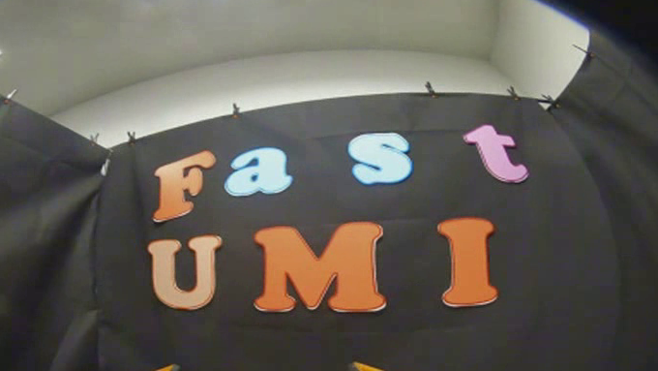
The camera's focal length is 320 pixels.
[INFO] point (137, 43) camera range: 2190 millimetres
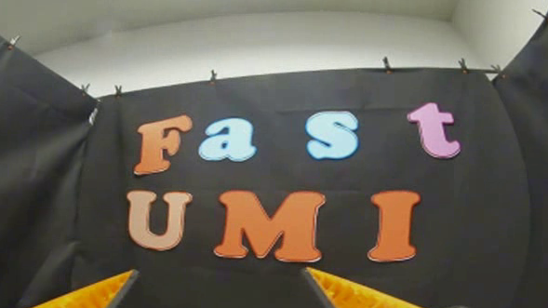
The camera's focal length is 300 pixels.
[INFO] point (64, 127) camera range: 1186 millimetres
